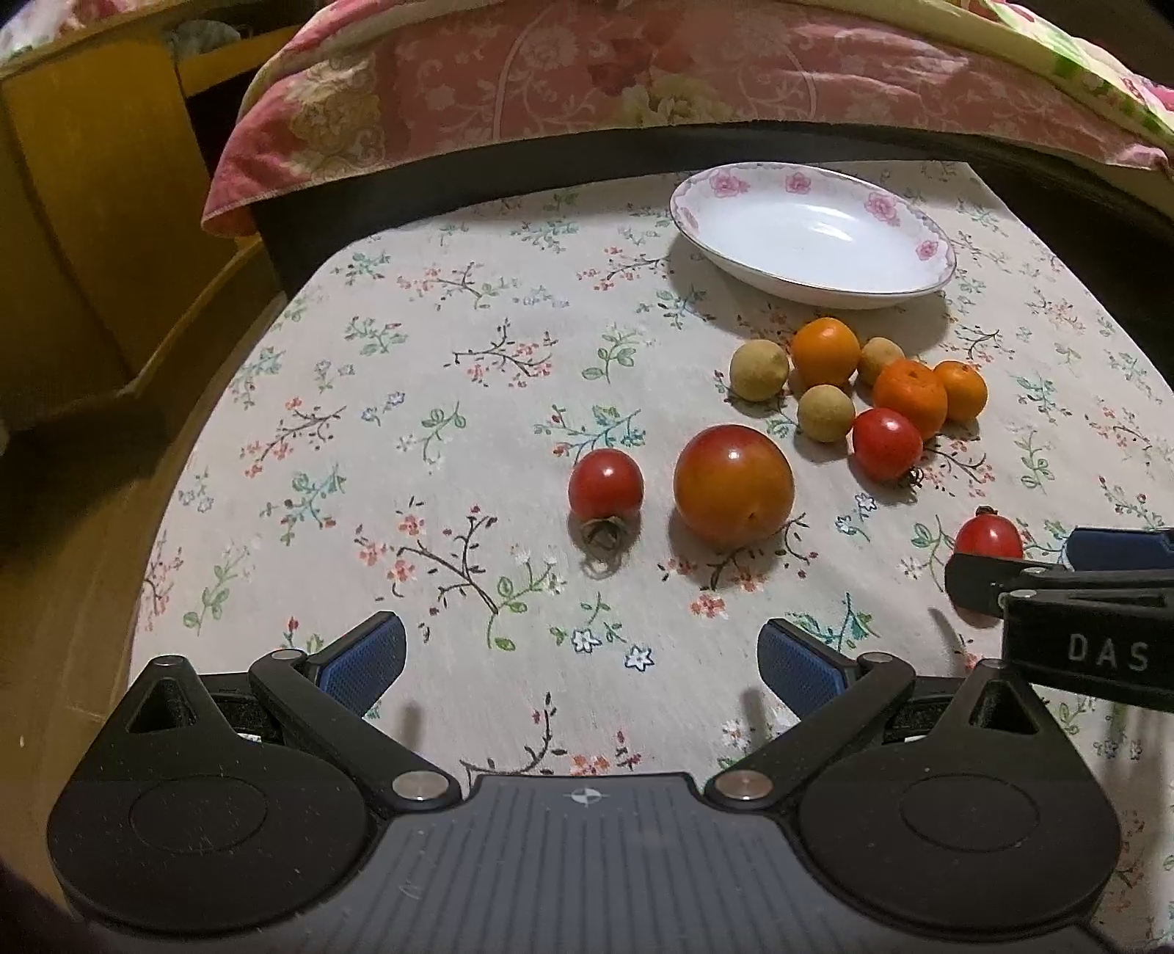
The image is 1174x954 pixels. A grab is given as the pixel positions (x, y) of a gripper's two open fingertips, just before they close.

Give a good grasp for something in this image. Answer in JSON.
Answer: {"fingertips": [[635, 503], [812, 488]]}

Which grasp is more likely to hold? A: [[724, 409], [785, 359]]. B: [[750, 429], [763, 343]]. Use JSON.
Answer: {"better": "B", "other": "blocked"}

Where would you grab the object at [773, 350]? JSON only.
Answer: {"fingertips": [[729, 341], [745, 430]]}

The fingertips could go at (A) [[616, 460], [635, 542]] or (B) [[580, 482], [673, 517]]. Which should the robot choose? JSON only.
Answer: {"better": "A", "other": "blocked"}

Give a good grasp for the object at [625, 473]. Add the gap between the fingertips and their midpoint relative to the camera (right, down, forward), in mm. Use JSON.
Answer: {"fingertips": [[586, 448], [629, 565]], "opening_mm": 56, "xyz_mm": [7, 2, 206]}

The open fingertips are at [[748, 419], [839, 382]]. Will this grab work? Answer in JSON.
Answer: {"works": false, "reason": "slips"}

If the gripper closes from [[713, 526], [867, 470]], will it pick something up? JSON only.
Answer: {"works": false, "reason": "finger_hits_object"}

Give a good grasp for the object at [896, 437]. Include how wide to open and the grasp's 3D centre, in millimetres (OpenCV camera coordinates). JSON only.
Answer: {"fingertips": [[787, 456], [925, 443]], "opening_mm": 71, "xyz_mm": [116, -21, 212]}

